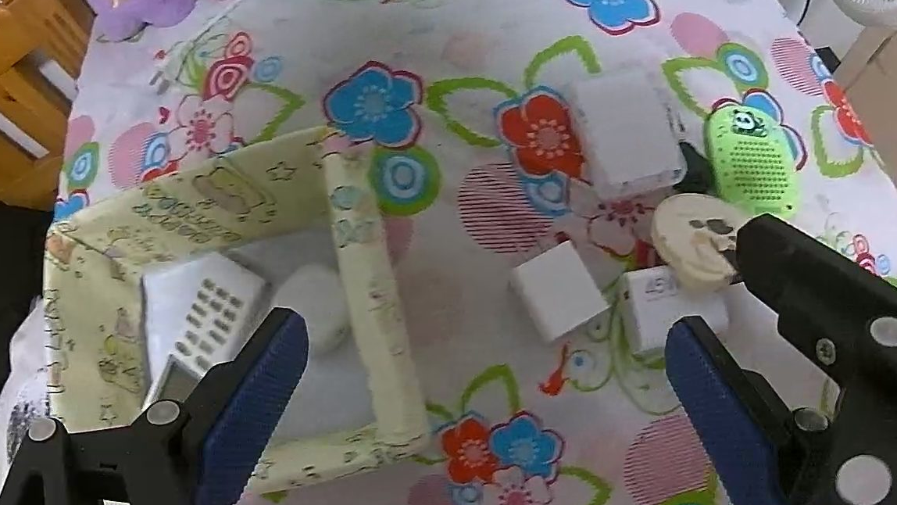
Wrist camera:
Give the depth of the white charger cube @ column 558, row 293 relative to the camera. Reply in plain English. The depth of the white charger cube @ column 558, row 293 is 25.5 cm.
Set the gripper width for the white charger cube @ column 558, row 293: how wide is it? Reply in plain English. A gripper closing on the white charger cube @ column 558, row 293 needs an opening of about 4.0 cm.
